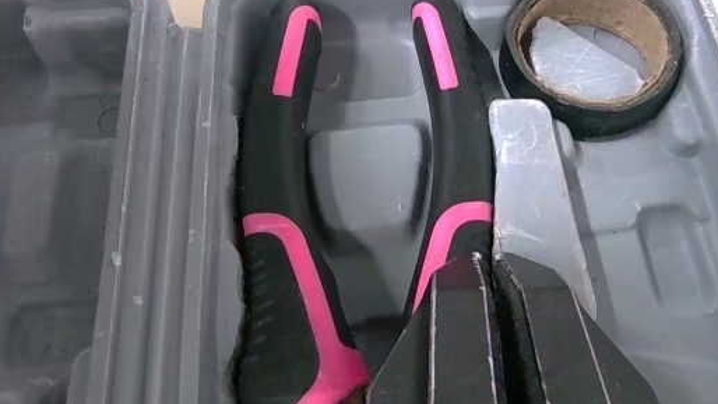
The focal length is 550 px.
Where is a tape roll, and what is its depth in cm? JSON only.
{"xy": [622, 9], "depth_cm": 12.6}
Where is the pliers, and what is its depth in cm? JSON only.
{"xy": [302, 376], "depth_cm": 9.0}
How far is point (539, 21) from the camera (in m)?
0.129
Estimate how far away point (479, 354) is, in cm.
6.6
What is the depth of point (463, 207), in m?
0.107
